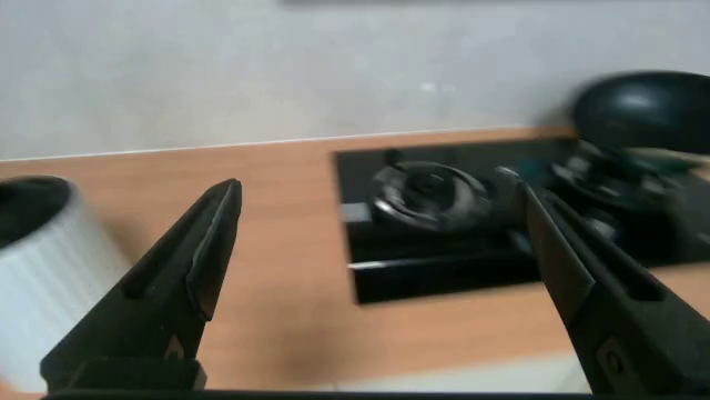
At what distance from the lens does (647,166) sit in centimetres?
59.6

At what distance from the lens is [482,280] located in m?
0.473

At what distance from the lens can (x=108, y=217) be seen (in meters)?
0.581

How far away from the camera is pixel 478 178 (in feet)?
2.084
